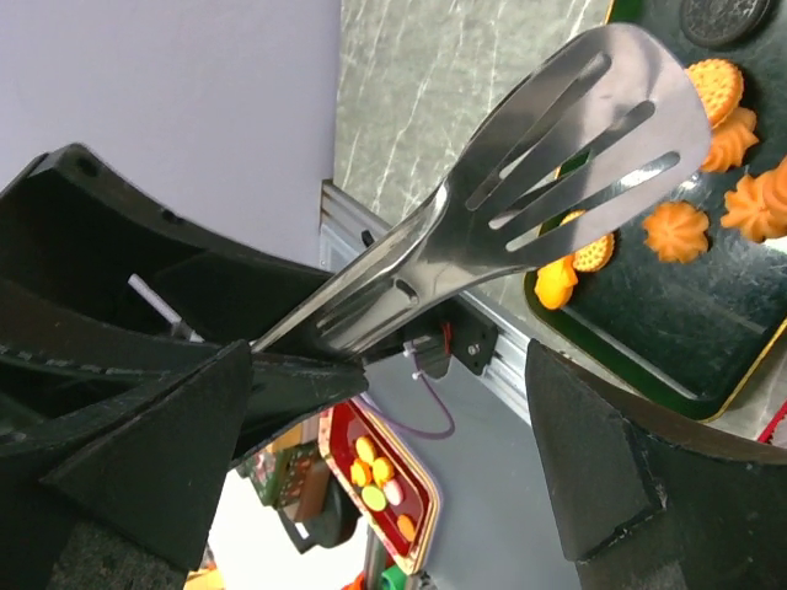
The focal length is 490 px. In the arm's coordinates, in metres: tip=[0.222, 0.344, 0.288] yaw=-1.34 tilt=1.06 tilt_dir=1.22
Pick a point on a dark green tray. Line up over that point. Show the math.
Dark green tray: pixel (684, 331)
Spot straight below the gripper: (760, 234)
Error right in the picture ≈ -0.033 m
Error up in the picture ≈ -0.081 m
Picture right, in the arm's axes = (cos(yaw), sin(yaw)) = (cos(-1.34), sin(-1.34)) = (0.229, -0.973)
Picture up, in the arm's axes = (-sin(yaw), cos(yaw)) = (0.973, 0.229)
Move = error right × picture right + error up × picture up = -0.033 × (0.229, -0.973) + (-0.081) × (0.973, 0.229) = (-0.086, 0.014) m
Target = tip + move = (0.222, 0.344) + (-0.086, 0.014) = (0.136, 0.358) m
Length of the move = √((-0.086)² + 0.014²) = 0.087 m
Lined up to begin with (within 0.02 m)? 0.087 ≥ 0.02, so no
